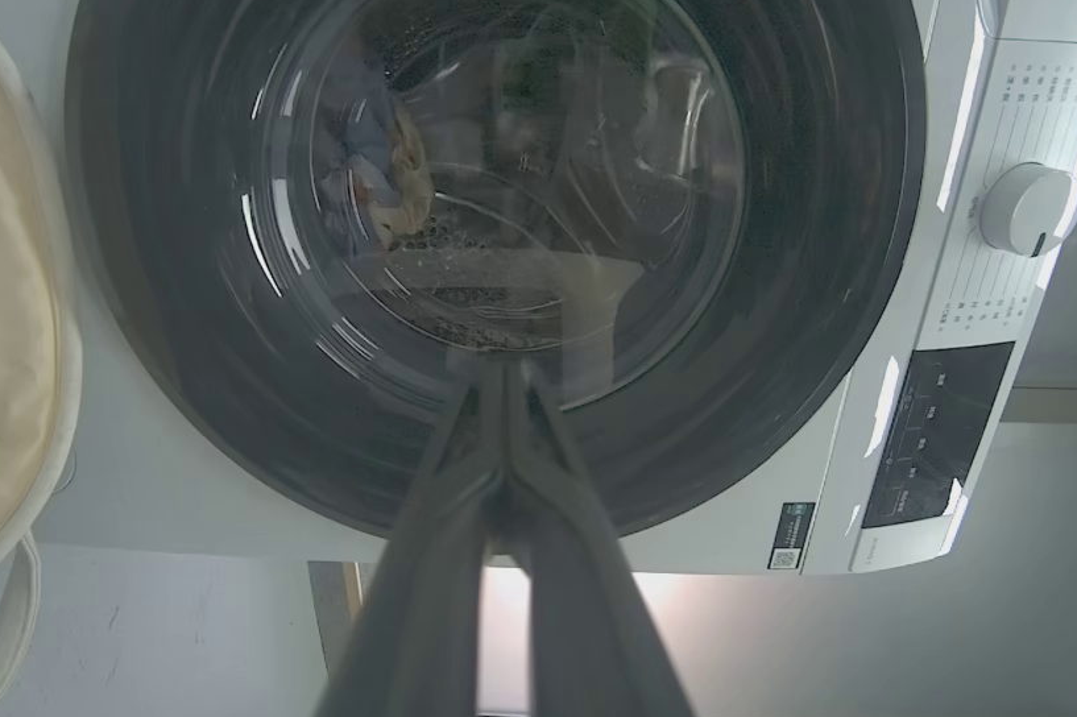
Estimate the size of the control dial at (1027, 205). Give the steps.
Physical span ~ 6.0 cm
Opposite edges: (1015, 254), (1039, 163)
Apparent span = sqrt((1039 - 1015)**2 + (254 - 163)**2) = 94 px
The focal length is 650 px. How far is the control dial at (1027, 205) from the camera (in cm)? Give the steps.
Distance = focal length * physical span / apparent span = 650 * 6.0 / 94 = 41.5 cm
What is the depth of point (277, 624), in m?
1.283
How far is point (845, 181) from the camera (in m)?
0.380
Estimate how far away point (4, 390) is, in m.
0.402
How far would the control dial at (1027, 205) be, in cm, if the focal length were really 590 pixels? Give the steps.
Distance = focal length * physical span / apparent span = 590 * 6.0 / 94 = 37.7 cm
